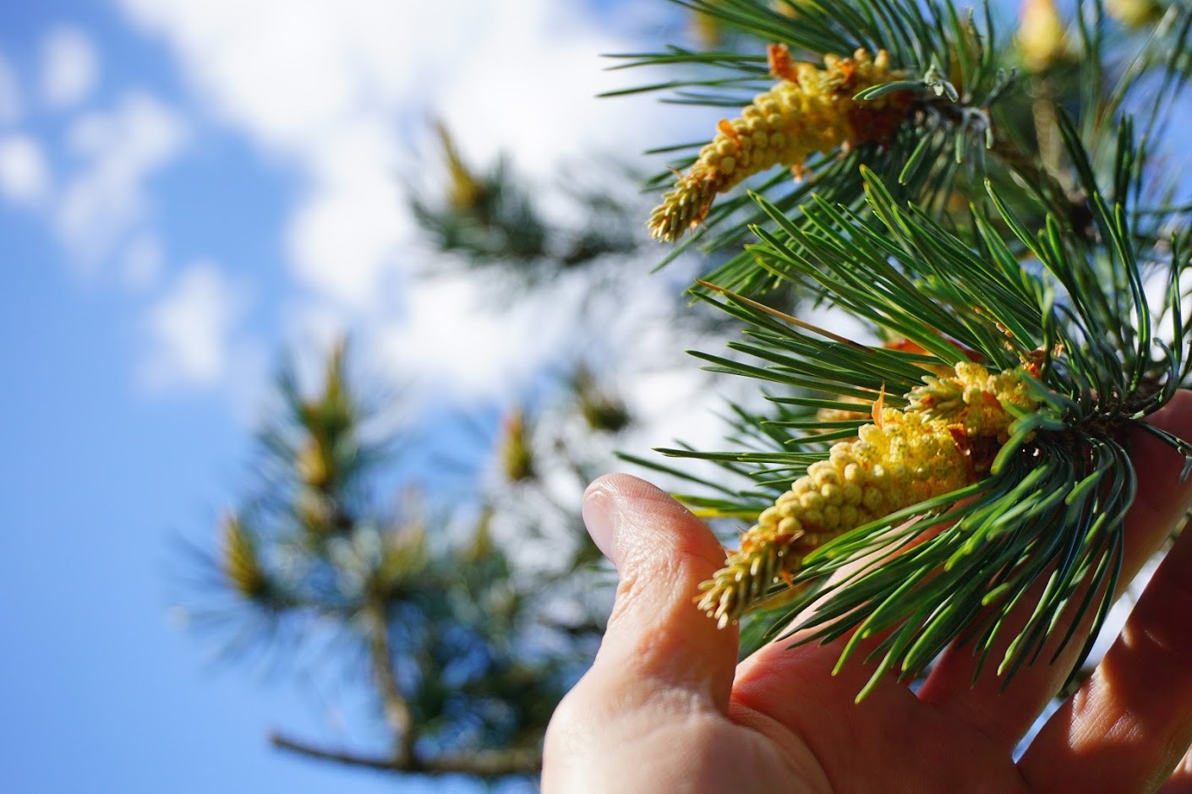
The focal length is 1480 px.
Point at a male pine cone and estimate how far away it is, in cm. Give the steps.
Position in the image: (874, 479)
Endpoints: (700, 600), (1024, 372)
Span in the image = √((1024 - 700)² + (600 - 372)²) = 396 px
True span ≈ 6.5 cm
Depth = focal length × true span / span in the image = 1480 × 6.5 / 396 = 24.3 cm
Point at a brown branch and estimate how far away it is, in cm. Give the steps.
Position in the image: (427, 765)
Endpoints: (270, 742), (541, 765)
Span in the image = √((541 - 270)² + (765 - 742)²) = 272 px
True span ≈ 12.6 cm
Depth = focal length × true span / span in the image = 1480 × 12.6 / 272 = 68.6 cm
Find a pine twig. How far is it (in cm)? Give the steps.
Position in the image: (389, 681)
Endpoints: (369, 595), (407, 764)
Span in the image = √((407 - 369)² + (764 - 595)²) = 173 px
True span ≈ 9.1 cm
Depth = focal length × true span / span in the image = 1480 × 9.1 / 173 = 77.8 cm
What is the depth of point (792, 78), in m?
0.30
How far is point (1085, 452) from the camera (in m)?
0.27
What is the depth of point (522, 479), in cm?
81.3
